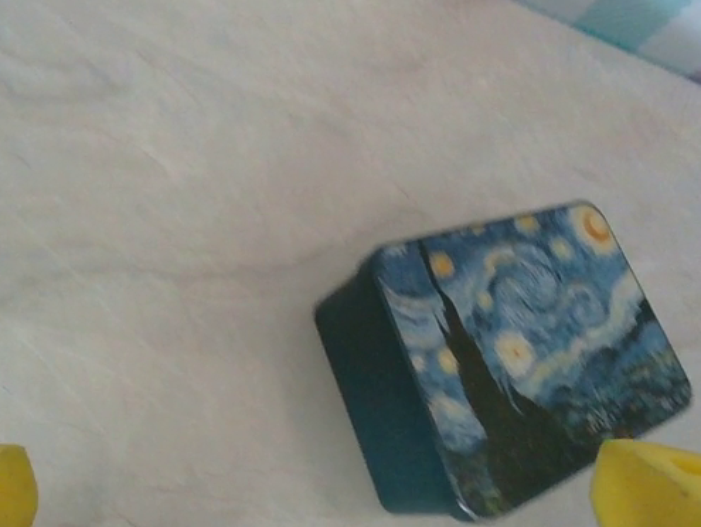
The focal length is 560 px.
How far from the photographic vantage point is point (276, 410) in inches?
11.36

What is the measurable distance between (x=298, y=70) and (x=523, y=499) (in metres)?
0.299

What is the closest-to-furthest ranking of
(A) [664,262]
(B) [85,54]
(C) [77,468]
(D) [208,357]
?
(C) [77,468]
(D) [208,357]
(B) [85,54]
(A) [664,262]

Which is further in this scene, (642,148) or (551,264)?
(642,148)

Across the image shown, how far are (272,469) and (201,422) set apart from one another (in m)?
0.043

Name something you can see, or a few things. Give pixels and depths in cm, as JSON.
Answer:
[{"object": "tin", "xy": [507, 361], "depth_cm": 27.1}]

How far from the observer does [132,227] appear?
0.291 m

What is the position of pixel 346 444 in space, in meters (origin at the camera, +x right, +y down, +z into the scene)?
(-0.003, 0.097, 0.298)

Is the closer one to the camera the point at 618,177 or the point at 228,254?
the point at 228,254

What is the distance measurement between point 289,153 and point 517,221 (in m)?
0.146

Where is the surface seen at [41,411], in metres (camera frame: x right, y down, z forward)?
(-0.139, 0.067, 0.239)

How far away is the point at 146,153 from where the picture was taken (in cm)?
31.2

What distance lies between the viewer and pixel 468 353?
0.262m

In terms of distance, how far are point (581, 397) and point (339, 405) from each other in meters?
0.123

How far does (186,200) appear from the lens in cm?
31.1

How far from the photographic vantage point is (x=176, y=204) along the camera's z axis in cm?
30.8

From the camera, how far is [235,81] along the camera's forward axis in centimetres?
36.0

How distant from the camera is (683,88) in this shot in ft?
2.052
